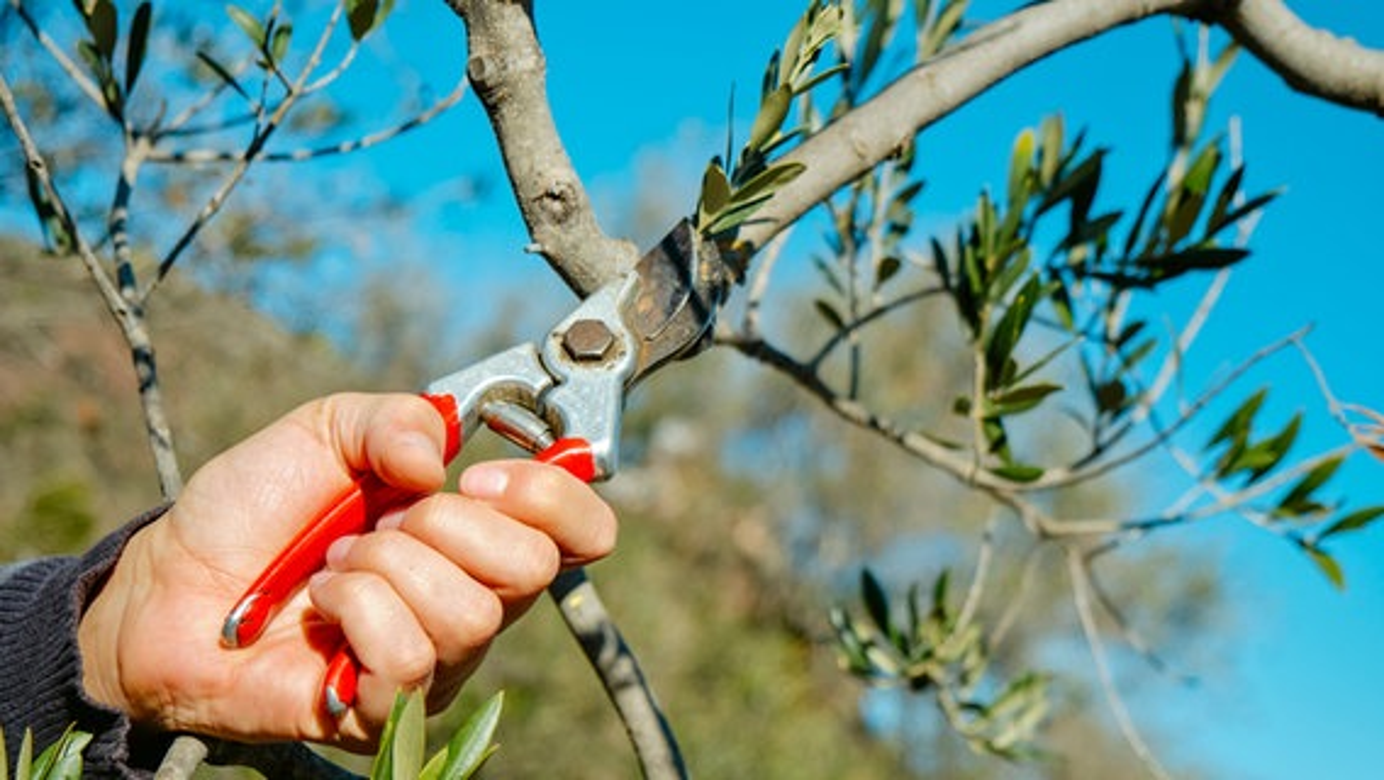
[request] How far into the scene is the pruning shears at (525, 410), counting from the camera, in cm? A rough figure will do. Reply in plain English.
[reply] The pruning shears at (525, 410) sits 63 centimeters from the camera.
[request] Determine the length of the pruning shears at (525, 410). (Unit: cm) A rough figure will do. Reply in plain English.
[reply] Tip to tip, the pruning shears at (525, 410) measures about 19 centimeters.
